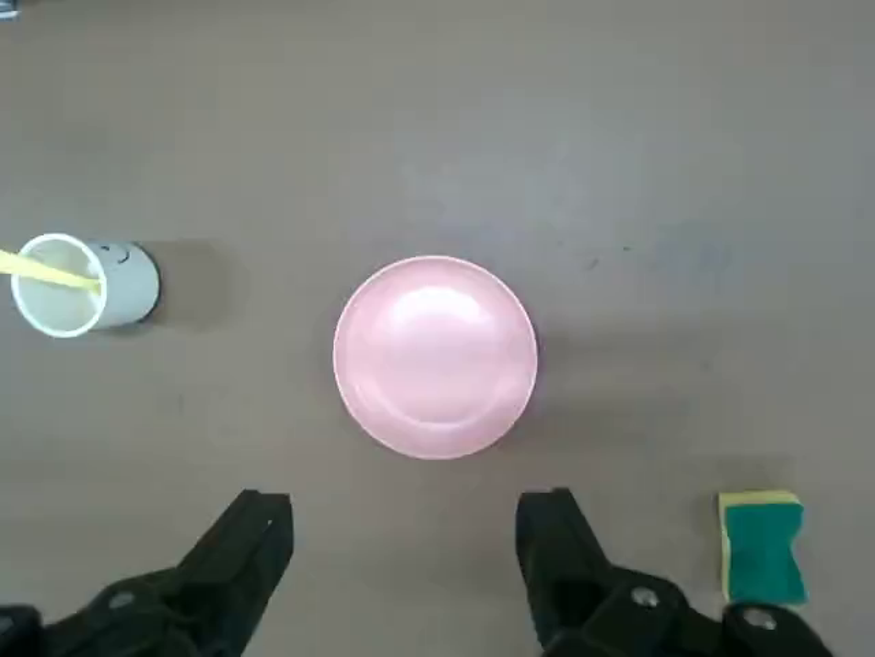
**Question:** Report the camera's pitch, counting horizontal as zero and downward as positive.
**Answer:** 79°

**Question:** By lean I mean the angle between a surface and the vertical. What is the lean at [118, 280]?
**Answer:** 1°

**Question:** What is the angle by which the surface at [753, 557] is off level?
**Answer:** 6°

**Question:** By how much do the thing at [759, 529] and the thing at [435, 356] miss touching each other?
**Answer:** 0.21 m

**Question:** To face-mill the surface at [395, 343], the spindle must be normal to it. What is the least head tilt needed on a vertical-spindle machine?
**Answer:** 2°

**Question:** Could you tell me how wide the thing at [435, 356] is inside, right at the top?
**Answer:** 0.19 m

